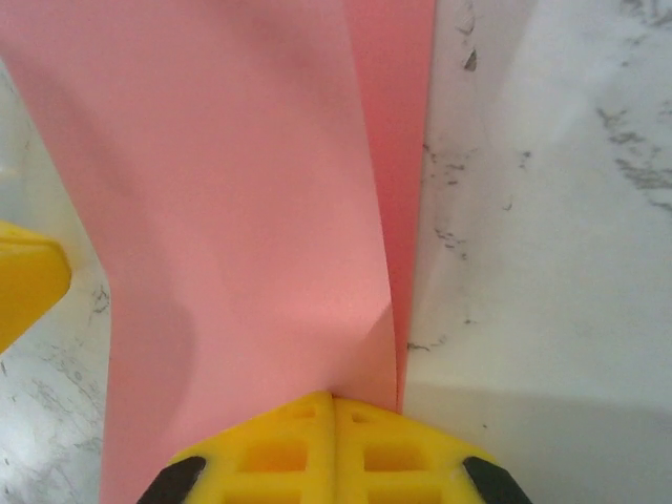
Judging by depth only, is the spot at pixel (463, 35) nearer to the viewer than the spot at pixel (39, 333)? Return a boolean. true
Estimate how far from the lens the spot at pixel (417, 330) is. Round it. ~6 cm
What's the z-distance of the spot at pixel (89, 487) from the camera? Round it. ~15 cm
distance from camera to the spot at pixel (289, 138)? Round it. ~7 cm
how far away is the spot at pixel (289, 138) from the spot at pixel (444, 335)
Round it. ~4 cm
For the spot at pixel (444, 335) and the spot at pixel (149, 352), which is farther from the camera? the spot at pixel (149, 352)
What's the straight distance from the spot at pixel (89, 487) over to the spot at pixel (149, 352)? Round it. ~9 cm
